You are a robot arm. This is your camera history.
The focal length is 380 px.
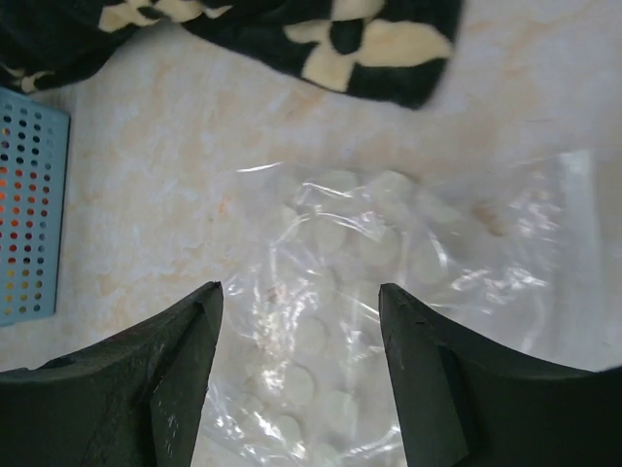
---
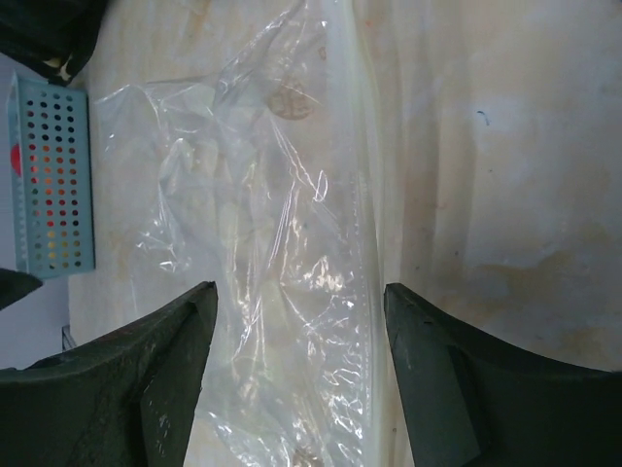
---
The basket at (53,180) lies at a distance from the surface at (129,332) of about 54.5 cm.
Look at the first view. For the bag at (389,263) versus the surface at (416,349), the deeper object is the bag at (389,263).
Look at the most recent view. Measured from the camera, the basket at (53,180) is 52.7 cm away.
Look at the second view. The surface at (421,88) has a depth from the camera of 15.1 cm.
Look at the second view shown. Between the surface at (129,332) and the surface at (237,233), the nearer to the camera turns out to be the surface at (129,332).
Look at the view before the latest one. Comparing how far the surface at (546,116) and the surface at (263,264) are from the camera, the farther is the surface at (263,264).
